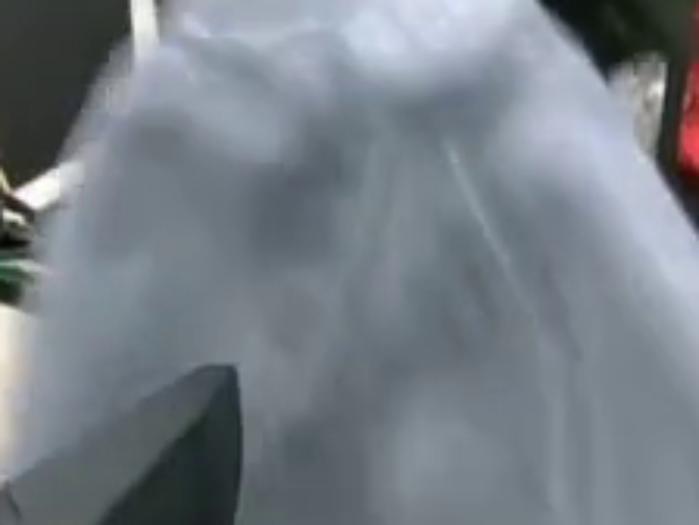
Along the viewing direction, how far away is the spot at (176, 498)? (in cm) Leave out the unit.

8.4

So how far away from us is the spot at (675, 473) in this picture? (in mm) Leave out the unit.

84

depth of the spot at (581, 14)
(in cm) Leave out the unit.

12.9

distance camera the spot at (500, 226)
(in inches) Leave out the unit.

3.8

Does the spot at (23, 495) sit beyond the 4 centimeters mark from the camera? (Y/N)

Y

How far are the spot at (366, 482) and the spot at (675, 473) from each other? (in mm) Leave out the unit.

33

